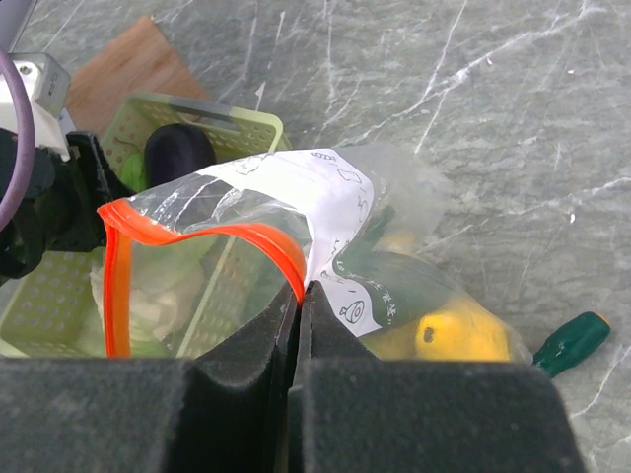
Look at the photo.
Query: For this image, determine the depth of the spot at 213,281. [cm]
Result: 35.8 cm
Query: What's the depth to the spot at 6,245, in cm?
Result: 25.7 cm
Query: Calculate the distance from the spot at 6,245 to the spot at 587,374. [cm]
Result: 41.4 cm
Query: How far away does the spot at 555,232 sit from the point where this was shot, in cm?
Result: 36.6 cm
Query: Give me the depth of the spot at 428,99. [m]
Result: 0.447 m
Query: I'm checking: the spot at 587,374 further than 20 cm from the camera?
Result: yes
